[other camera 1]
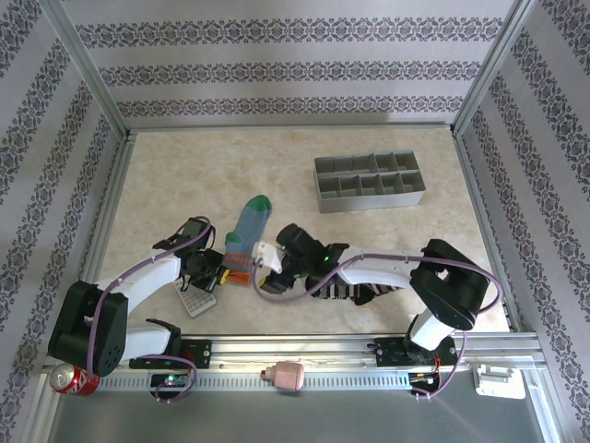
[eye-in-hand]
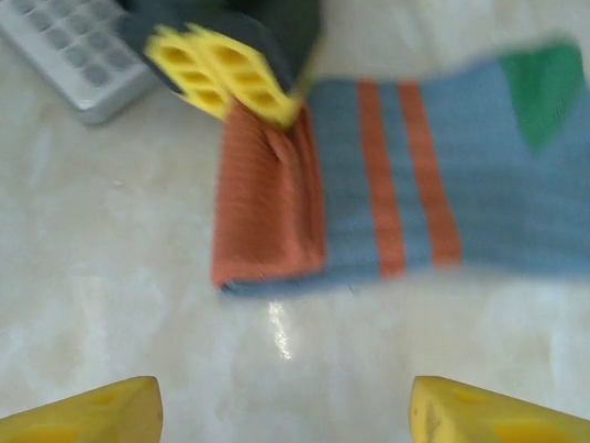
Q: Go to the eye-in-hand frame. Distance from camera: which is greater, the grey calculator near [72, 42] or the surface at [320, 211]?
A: The grey calculator near [72, 42] is deeper.
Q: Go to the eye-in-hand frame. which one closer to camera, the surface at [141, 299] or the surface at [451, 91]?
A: Should be the surface at [141, 299].
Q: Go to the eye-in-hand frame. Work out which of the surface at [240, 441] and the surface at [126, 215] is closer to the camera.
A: The surface at [240, 441] is the nearer one.
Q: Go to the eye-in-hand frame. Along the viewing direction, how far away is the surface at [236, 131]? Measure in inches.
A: About 6.3 inches.
